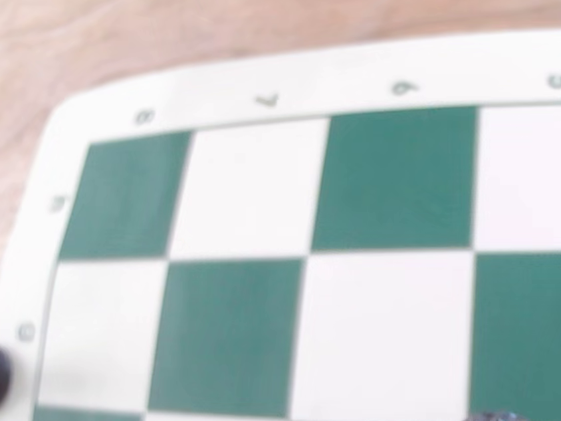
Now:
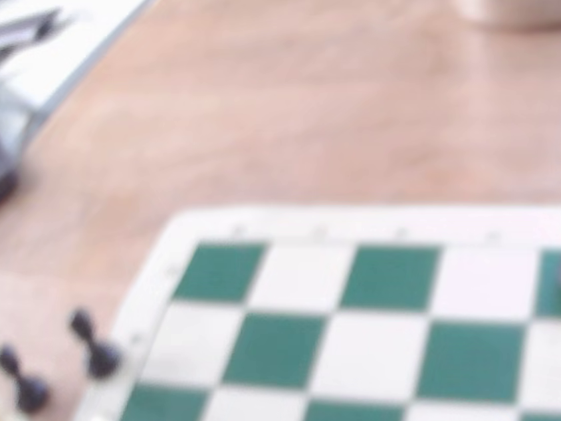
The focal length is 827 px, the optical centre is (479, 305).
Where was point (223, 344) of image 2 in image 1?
[145, 330]
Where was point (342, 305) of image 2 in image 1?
[320, 239]
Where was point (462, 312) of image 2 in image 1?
[527, 237]
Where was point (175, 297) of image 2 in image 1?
[65, 251]
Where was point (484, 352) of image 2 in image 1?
out of view
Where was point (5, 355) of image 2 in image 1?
out of view
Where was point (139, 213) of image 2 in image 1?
[15, 110]
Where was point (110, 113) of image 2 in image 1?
out of view
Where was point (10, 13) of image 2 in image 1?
out of view
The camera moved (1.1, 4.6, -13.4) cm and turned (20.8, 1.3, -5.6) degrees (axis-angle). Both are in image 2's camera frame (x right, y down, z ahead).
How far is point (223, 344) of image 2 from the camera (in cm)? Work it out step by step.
Same point in image 1: (145, 330)
Lens distortion: too large to triangulate
Depth by eye ≈ 29.9 cm
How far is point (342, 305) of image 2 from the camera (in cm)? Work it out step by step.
Same point in image 1: (320, 239)
Lens distortion: small
With the camera's turn undone = (320, 239) rotated by (-20.8, -1.3, 5.6) degrees = (287, 529)
Shift in y = 529 − 305 = 224 px
Pixels from centre = 529 − 305 = 224 px
Depth = (focal length × move down − pixels from centre × move ahead) / shift = (827 × 4.6 − 224 × (-13.4)) / 224 = (3804.2 − (-3001.6)) / 224 = 6805.8 / 224 = 30.4 cm
